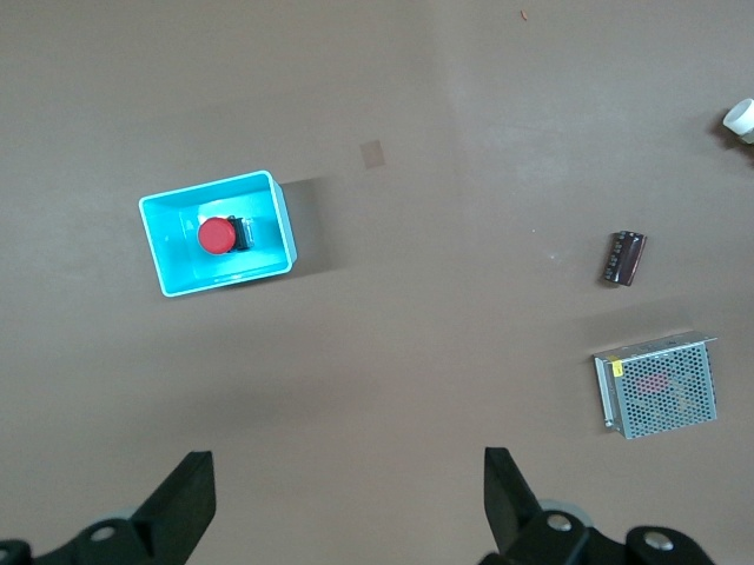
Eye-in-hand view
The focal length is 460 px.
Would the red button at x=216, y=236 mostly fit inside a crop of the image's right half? no
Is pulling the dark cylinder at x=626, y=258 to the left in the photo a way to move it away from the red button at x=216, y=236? no
